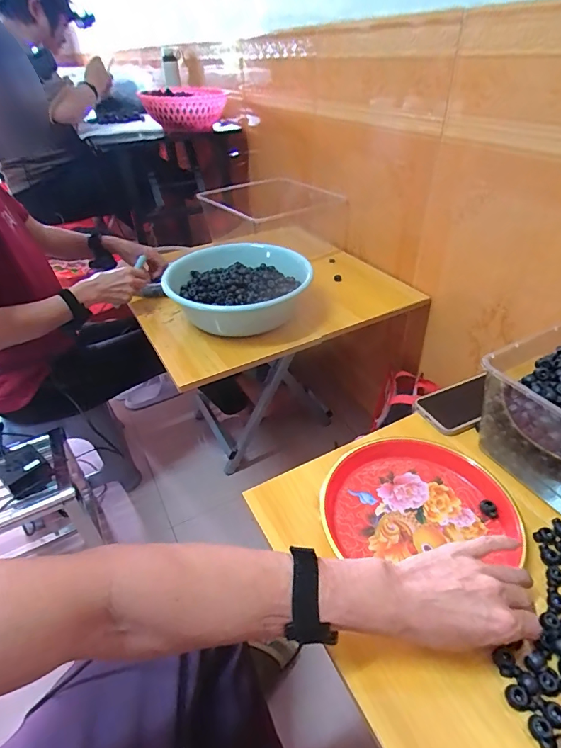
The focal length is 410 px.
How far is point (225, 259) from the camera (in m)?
0.805
